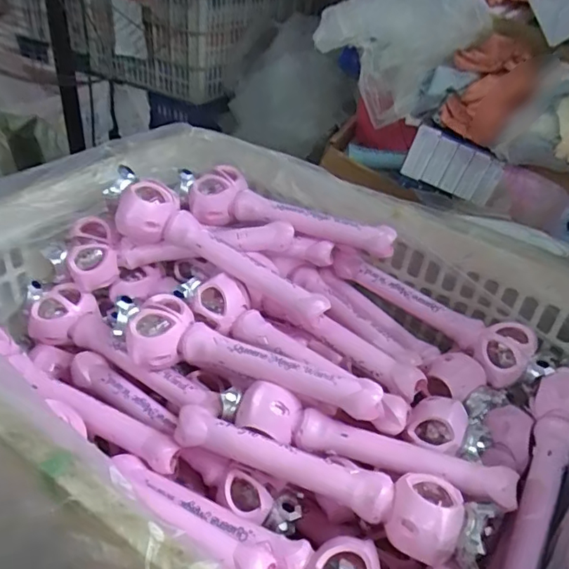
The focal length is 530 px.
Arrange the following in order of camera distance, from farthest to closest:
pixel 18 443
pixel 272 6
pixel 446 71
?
pixel 272 6
pixel 446 71
pixel 18 443

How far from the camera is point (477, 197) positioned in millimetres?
870

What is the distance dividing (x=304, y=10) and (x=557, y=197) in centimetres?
189.0

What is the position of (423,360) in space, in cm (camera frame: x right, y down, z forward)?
(19.9, 10.9, 76.1)

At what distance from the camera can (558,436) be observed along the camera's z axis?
677 mm

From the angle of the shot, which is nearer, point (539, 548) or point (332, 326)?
point (539, 548)

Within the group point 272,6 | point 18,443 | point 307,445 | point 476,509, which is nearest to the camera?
point 18,443

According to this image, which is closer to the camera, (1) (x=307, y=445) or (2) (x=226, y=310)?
(1) (x=307, y=445)

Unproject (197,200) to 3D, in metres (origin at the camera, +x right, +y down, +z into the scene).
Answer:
(-0.139, -0.134, 0.848)

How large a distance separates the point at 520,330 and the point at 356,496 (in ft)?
1.157

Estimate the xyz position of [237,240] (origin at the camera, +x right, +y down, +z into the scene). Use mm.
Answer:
(-71, -67, 811)

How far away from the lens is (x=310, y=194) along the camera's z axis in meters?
0.884

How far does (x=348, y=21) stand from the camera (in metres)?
0.778

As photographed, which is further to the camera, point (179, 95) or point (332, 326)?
point (179, 95)

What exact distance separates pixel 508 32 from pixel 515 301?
1.301ft

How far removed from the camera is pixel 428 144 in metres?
0.853

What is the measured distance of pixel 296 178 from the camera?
0.876 metres

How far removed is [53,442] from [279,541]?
0.926ft

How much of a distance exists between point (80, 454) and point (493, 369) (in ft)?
1.868

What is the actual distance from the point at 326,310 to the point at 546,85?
16.29 inches

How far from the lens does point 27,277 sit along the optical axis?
0.783 metres

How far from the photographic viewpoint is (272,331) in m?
0.735

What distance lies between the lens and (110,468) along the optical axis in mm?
426
